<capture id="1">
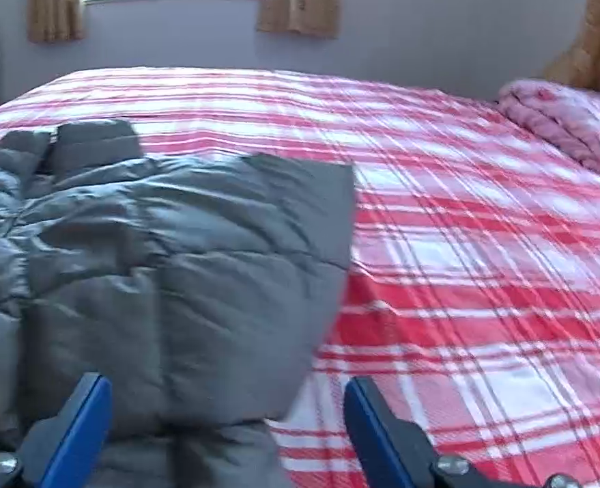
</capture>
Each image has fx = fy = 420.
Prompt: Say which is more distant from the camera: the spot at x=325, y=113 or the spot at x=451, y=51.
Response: I think the spot at x=451, y=51.

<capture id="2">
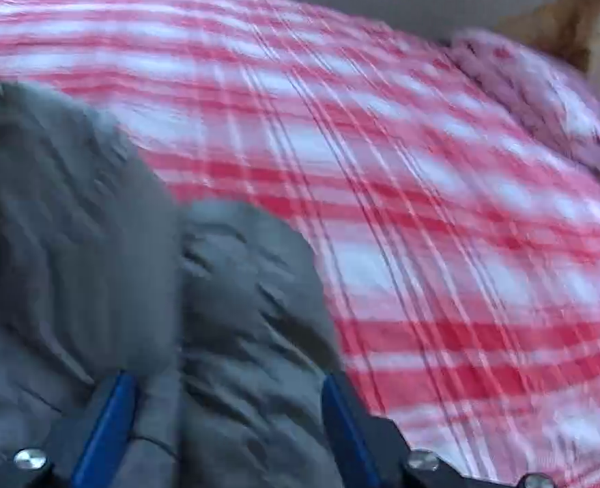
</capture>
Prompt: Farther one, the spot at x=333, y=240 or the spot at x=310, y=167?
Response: The spot at x=310, y=167 sits farther back.

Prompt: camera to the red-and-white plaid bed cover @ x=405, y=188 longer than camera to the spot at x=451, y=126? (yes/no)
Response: No

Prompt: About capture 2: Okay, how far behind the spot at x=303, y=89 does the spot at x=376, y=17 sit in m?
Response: Depth difference is 1.34 m.

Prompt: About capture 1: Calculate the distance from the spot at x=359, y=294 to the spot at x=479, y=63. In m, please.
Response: Straight line: 2.15 m.

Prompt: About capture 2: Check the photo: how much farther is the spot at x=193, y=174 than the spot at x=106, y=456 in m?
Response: The gap is 0.25 m.

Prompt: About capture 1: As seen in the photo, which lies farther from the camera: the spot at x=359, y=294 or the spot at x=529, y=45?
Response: Farther: the spot at x=529, y=45

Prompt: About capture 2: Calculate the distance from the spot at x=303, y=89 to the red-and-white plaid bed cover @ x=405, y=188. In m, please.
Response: Somewhere around 0.21 m.

